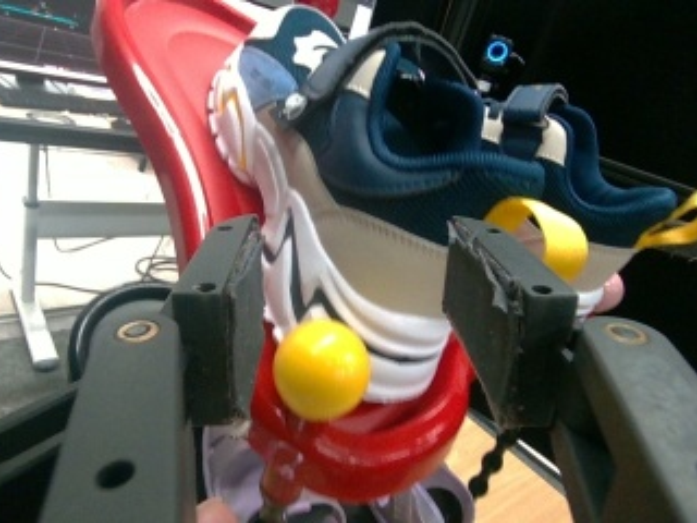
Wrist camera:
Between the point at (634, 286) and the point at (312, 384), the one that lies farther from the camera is the point at (634, 286).
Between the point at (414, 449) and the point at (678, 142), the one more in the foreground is the point at (414, 449).
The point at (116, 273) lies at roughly 1.95 metres from the camera.
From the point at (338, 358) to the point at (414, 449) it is 0.06 metres.
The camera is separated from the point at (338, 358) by 0.14 metres.
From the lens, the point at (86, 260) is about 1.95 metres away.
